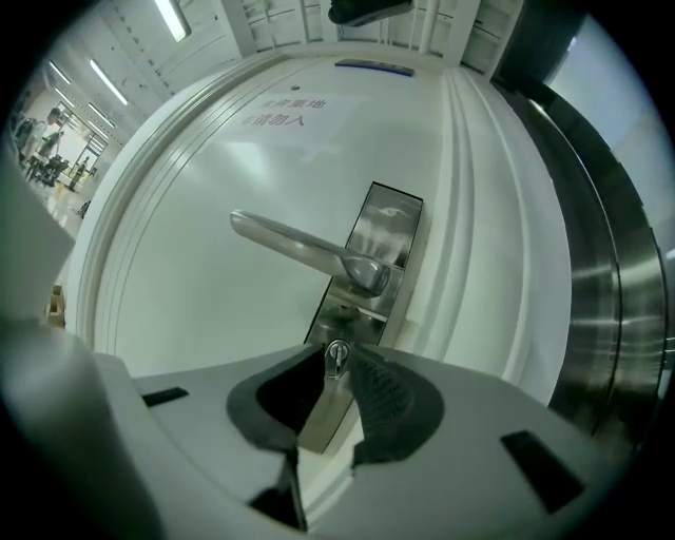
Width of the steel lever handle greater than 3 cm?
no
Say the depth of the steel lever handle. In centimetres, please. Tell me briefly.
About 10.6 cm from the camera.
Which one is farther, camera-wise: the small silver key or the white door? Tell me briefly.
Probably the white door.
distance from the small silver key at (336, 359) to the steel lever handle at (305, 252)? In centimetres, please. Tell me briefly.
Looks like 10.9 cm.
